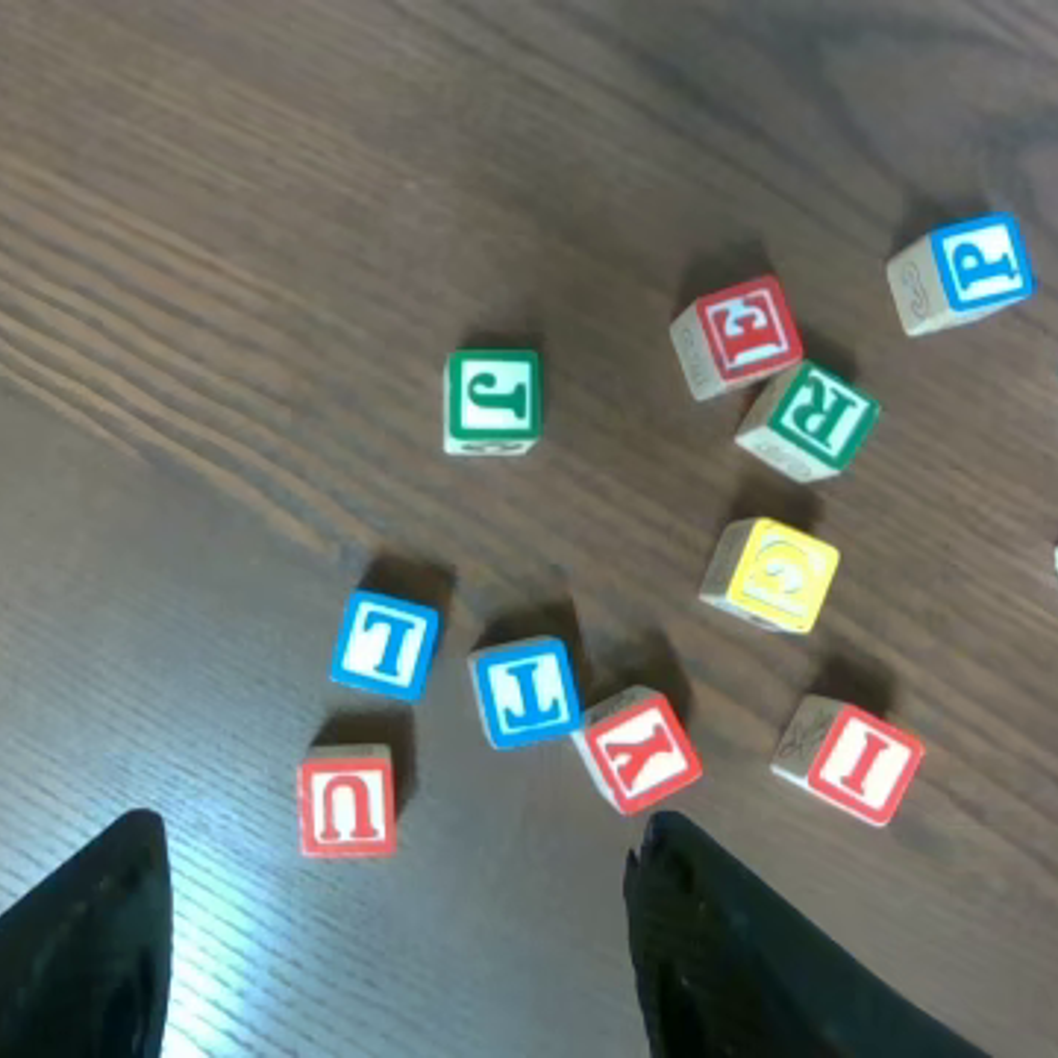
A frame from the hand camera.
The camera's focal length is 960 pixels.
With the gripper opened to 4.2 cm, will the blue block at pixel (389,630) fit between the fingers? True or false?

True

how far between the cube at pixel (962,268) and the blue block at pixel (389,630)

Best guess: 22.8 cm.

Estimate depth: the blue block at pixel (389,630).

31.0 cm from the camera.

